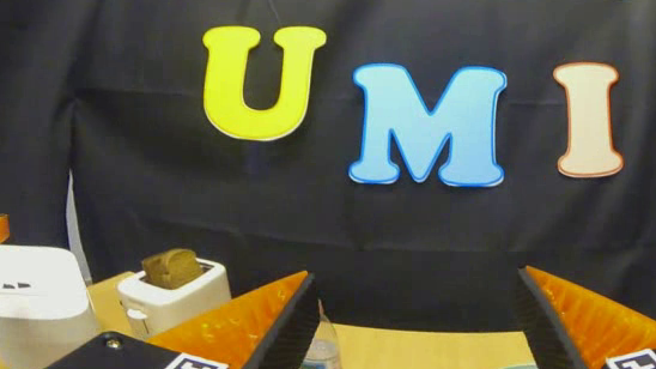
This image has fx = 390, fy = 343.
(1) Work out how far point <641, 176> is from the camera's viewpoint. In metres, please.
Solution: 0.659 metres
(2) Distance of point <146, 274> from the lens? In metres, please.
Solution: 0.603 metres
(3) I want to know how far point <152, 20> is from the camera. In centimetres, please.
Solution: 97.2 centimetres
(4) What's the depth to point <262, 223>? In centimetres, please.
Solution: 95.4 centimetres
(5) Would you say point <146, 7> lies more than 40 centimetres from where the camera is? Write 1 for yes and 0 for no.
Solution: 1
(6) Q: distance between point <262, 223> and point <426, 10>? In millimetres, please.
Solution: 712 millimetres
